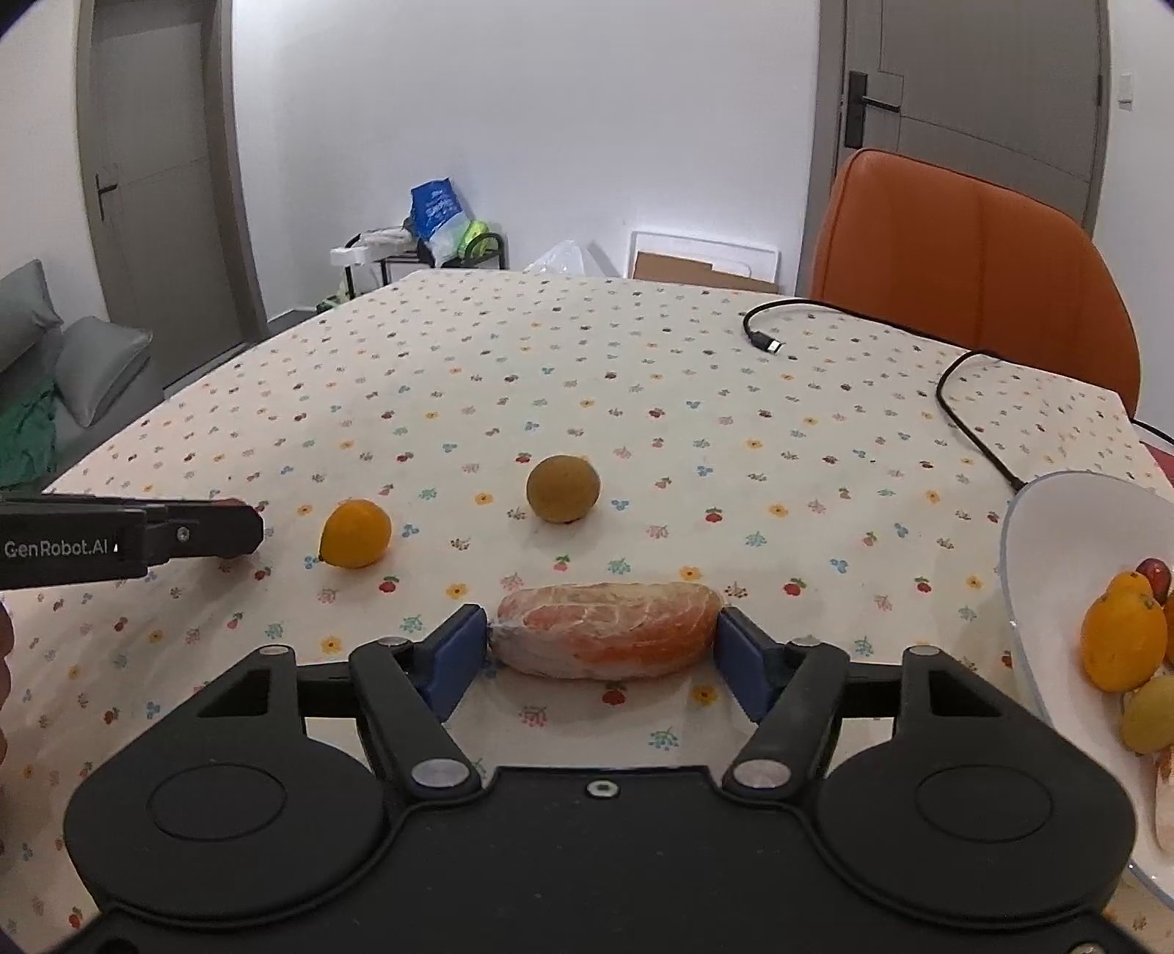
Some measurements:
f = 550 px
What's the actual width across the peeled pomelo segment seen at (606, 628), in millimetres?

I'd put it at 25 millimetres.

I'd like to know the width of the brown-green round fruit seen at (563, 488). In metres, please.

The brown-green round fruit seen at (563, 488): about 0.03 metres.

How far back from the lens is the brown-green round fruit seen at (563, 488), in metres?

Somewhere near 0.20 metres.

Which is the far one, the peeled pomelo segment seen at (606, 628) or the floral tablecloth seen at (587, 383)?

The floral tablecloth is the farther one.

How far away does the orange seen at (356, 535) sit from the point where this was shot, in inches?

I'd say 7 inches.

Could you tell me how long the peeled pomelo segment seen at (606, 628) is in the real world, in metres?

It's about 0.06 metres long.

